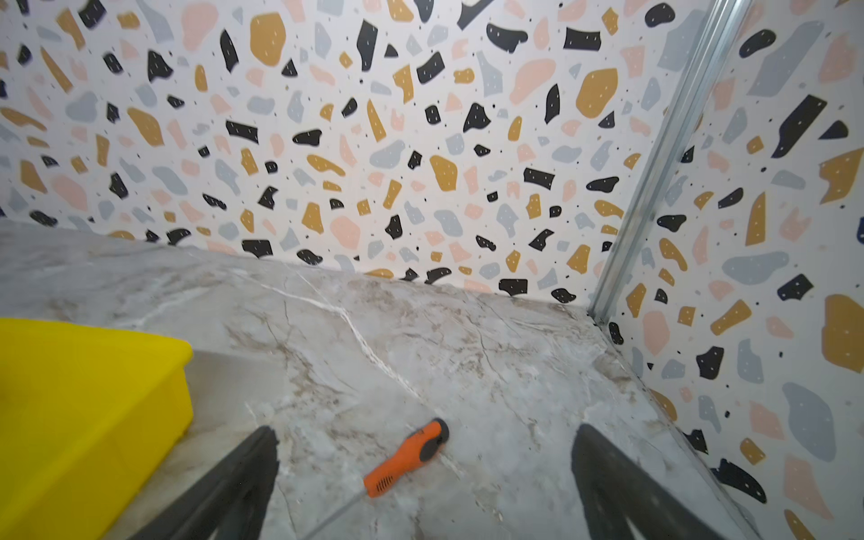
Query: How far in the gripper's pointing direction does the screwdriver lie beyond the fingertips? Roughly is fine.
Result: Still 11cm.
